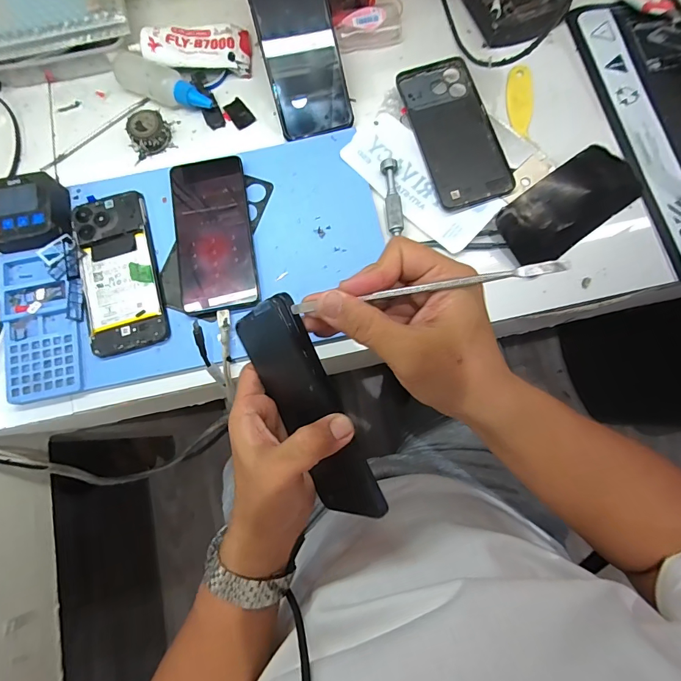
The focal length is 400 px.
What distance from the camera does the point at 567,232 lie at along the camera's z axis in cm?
40.5

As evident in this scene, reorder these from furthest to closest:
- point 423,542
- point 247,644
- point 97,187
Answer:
point 97,187, point 423,542, point 247,644

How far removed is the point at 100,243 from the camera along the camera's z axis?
39.9 centimetres

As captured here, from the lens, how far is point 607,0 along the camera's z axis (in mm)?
483

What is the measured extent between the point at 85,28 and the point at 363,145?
317 mm

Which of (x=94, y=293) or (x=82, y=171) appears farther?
(x=82, y=171)

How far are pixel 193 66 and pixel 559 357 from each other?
1156 millimetres

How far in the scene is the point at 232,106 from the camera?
1.466 ft

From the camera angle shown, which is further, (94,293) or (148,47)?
(148,47)

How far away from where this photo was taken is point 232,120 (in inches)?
17.51

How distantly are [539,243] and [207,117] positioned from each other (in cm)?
38.5

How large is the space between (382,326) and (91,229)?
34.3 cm

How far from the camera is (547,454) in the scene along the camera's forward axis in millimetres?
270

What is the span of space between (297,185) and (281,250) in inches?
2.89

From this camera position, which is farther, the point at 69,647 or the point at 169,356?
the point at 69,647

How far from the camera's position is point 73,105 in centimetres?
45.5

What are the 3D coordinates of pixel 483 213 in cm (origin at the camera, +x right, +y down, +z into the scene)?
(14.4, -12.8, 39.7)

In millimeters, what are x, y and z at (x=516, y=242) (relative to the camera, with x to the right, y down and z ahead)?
(176, -98, 396)

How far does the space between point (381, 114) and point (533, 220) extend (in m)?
0.199

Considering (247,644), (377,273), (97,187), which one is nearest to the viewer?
(377,273)

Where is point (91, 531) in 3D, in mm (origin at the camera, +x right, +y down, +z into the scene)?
(-657, 503, 1042)

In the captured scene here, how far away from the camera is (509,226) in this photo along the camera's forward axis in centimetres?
39.0

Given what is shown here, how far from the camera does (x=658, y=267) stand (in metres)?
0.406
